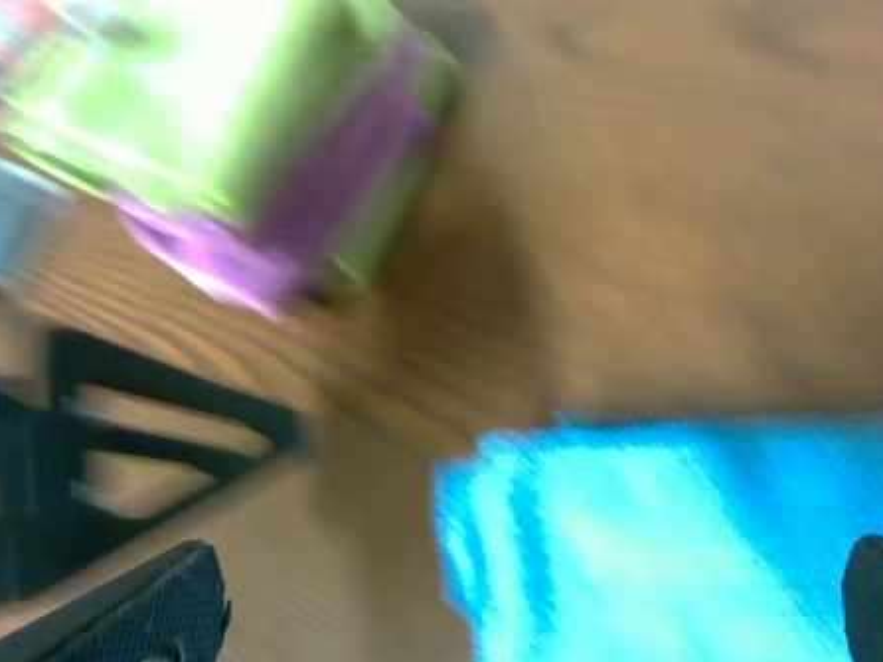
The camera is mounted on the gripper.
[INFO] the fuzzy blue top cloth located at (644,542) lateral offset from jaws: 3.9 centimeters to the right
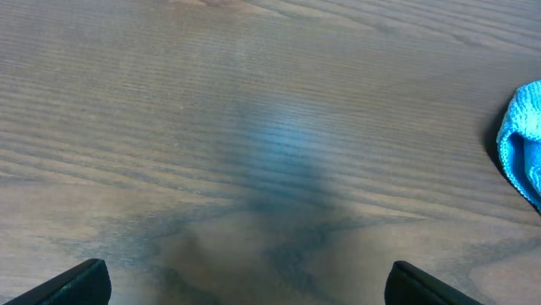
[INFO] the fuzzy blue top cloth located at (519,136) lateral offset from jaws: 21.1 centimeters to the right
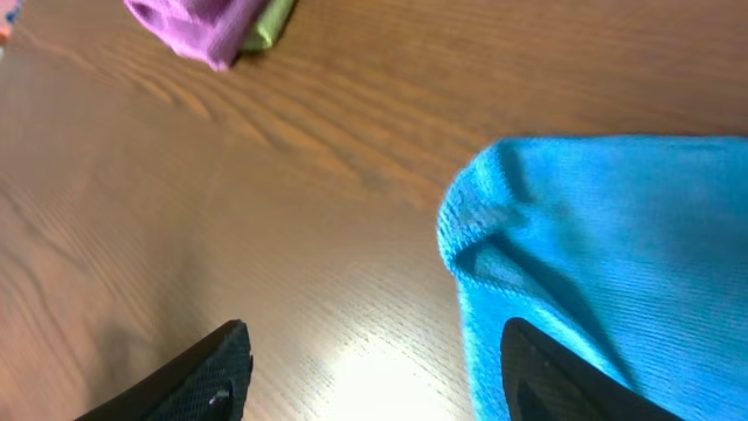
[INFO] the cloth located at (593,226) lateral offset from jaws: 10.4 centimeters to the right
